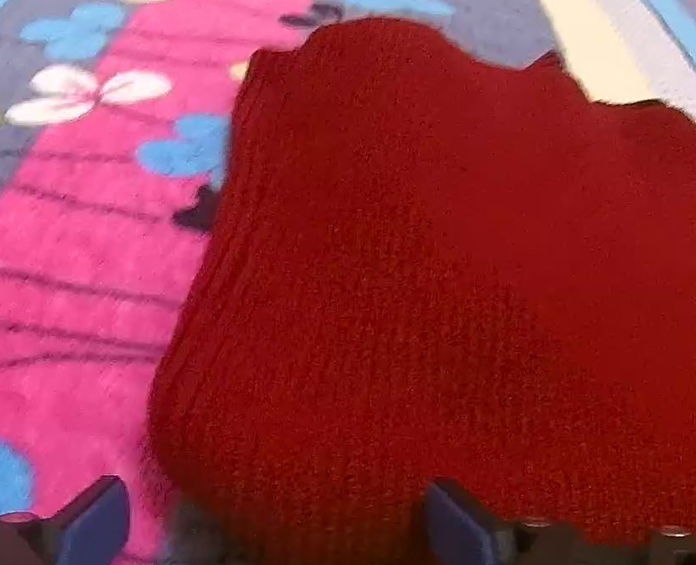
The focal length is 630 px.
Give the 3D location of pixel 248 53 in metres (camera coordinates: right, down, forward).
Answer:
(-0.059, -0.143, 0.367)

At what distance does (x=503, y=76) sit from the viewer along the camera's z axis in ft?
1.08

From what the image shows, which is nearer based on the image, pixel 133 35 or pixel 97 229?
pixel 97 229

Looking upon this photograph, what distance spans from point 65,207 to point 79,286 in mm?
45

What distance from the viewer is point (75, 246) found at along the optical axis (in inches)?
9.38

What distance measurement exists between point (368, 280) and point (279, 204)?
0.04 meters

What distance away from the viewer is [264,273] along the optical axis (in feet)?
0.66

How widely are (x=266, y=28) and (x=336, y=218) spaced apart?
0.23m

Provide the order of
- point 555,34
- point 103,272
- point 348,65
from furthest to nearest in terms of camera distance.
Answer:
point 555,34 → point 348,65 → point 103,272

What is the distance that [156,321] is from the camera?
22.7 centimetres

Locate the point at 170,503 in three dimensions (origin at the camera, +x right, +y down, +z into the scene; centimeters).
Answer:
(-5.7, 7.1, 18.7)

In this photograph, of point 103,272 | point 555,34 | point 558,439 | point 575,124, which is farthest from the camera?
point 555,34

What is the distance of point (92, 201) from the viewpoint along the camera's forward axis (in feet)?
0.84

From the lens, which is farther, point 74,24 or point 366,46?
point 74,24

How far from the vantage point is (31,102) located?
11.44 inches

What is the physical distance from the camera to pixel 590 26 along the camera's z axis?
1.857 ft

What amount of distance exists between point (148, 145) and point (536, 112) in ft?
0.65

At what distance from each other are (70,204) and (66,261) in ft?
0.11

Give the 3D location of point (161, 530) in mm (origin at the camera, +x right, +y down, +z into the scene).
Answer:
(-58, 78, 181)

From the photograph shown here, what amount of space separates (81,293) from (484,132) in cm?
18.6

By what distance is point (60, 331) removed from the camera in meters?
0.21

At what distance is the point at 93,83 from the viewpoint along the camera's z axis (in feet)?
1.02

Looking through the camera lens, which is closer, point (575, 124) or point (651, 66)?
point (575, 124)
